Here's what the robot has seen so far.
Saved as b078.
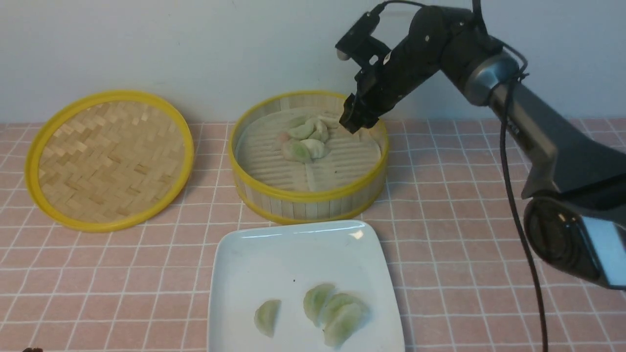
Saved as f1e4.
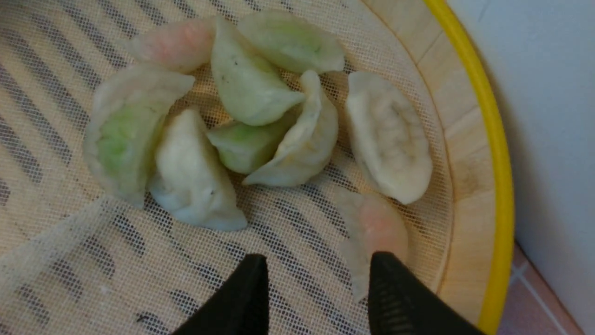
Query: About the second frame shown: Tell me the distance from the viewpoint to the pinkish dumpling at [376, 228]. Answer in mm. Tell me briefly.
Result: Depth: 190 millimeters.
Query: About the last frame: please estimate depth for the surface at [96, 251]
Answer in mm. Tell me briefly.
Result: 174 millimeters or so.
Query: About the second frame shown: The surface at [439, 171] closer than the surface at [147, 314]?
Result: nope
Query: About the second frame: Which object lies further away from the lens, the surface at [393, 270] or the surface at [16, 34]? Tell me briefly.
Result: Probably the surface at [16, 34].
